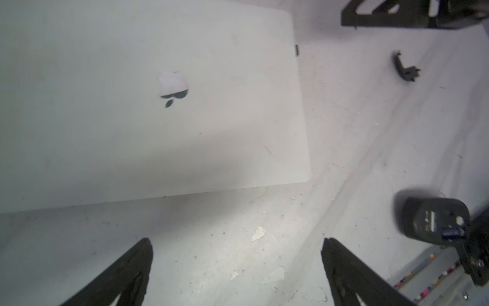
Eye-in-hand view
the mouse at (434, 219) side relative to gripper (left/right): right
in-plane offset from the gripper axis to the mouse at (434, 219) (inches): right 9.9 / down 3.4
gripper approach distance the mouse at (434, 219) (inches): 3.9
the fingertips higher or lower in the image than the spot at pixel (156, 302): higher
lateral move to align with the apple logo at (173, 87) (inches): left 2.8
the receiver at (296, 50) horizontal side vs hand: right
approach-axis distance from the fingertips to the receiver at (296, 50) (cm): 20.9
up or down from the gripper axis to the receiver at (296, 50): up
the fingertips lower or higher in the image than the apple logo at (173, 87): lower
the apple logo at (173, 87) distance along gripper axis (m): 0.128
